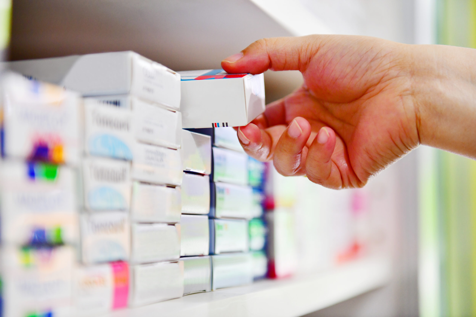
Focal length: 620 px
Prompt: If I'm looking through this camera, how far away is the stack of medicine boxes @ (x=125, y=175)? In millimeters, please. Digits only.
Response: 386

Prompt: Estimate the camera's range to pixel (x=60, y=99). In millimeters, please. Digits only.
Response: 349

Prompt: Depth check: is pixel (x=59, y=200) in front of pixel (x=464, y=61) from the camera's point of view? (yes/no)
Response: Yes.

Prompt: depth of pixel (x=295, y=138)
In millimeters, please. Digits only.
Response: 513

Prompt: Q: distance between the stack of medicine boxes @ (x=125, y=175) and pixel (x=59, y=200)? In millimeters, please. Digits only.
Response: 52

